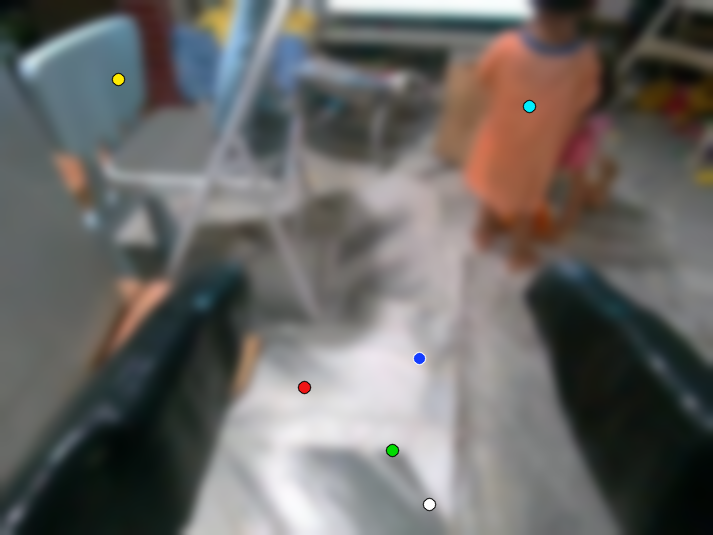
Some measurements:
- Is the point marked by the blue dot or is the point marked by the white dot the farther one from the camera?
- Probably the point marked by the blue dot.
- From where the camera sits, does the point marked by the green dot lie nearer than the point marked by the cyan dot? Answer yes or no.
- Yes.
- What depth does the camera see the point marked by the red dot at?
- Roughly 1001 mm from the viewpoint.
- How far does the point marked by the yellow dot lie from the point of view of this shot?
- The depth is 958 mm.
